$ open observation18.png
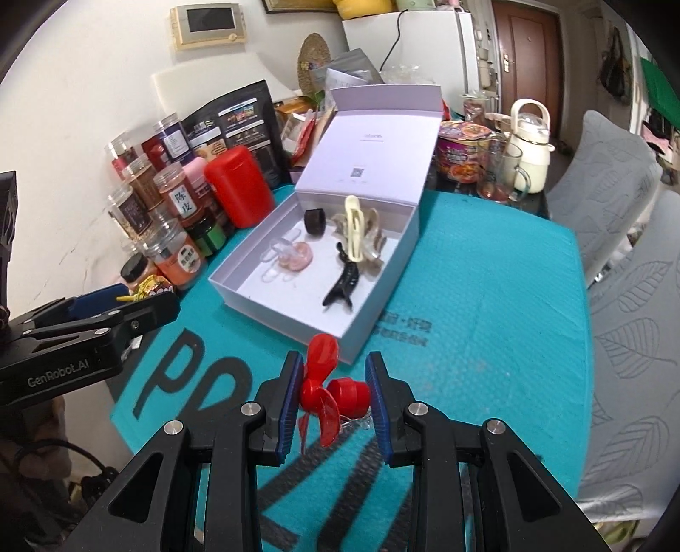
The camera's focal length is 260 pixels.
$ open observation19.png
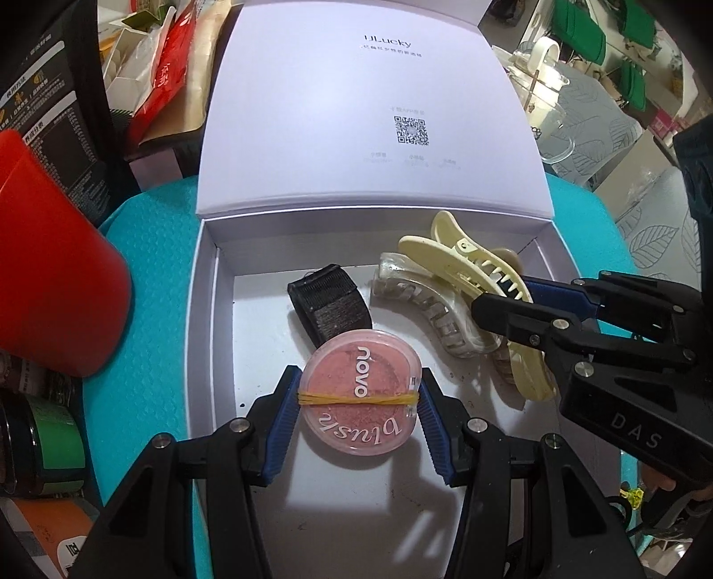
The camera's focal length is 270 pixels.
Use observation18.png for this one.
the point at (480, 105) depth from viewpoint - 21.1 in
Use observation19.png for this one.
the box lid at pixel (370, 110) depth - 4.8 in
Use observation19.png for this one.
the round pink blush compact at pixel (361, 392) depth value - 4.1 in
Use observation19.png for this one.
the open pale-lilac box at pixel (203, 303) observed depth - 4.3 in
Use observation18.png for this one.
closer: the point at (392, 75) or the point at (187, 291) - the point at (187, 291)
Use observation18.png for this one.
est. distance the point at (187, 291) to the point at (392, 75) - 30.5 in
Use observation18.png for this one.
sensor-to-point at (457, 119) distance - 25.0 in
